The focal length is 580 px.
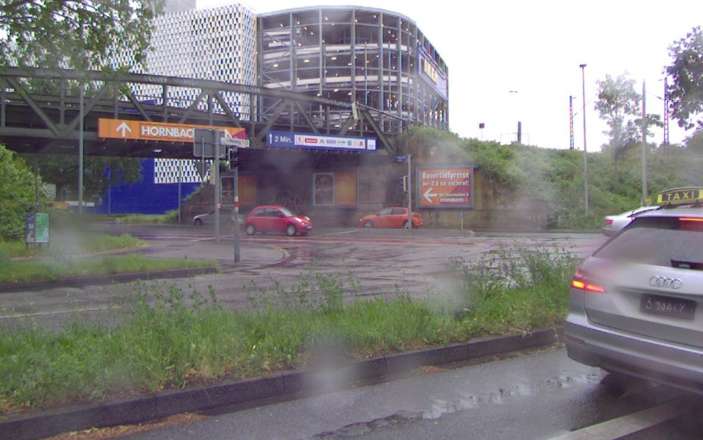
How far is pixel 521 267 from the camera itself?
9.10 meters

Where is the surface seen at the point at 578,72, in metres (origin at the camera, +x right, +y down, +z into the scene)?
(14.78, -9.34, 39.72)

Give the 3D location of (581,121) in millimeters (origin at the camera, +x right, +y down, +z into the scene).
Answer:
(14968, -6267, 39878)

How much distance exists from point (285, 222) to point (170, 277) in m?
16.9

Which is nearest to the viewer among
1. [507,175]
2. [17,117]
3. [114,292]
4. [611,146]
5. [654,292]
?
[654,292]

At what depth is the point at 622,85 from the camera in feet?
162

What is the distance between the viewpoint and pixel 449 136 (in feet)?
141

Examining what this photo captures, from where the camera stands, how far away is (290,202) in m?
45.4

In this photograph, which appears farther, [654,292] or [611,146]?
[611,146]

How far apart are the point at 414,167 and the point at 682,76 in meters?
33.1

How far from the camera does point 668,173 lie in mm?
57419

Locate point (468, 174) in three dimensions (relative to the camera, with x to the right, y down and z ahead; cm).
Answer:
(787, -304, 4093)

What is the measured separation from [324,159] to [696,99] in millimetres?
37231

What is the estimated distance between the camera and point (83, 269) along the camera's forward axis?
11.5 m

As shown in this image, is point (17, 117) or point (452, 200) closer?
point (17, 117)

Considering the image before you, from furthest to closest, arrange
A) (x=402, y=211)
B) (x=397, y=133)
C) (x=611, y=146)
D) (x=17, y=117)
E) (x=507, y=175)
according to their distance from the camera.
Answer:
(x=611, y=146), (x=397, y=133), (x=507, y=175), (x=402, y=211), (x=17, y=117)

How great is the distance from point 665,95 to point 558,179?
30174 mm

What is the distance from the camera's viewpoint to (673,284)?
4.08 metres

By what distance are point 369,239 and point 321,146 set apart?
17087mm

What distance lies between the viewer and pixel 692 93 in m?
56.9

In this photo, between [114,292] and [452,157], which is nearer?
[114,292]

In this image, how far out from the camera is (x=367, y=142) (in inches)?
1638

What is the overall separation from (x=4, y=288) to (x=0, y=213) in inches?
495
